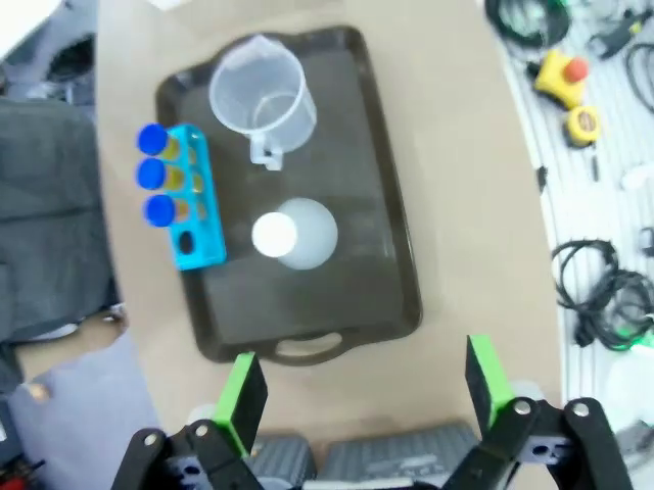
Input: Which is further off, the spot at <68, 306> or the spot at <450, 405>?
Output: the spot at <68, 306>
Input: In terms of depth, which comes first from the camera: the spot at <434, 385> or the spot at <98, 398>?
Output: the spot at <434, 385>
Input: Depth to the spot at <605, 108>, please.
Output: about 0.514 m
